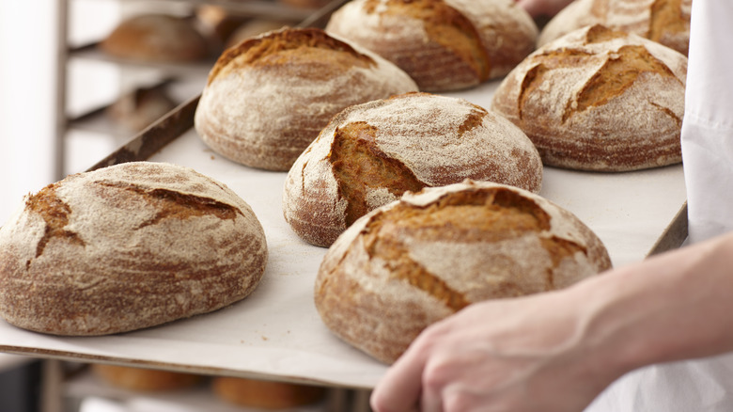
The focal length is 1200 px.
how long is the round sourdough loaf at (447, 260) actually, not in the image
Around 23.0 cm
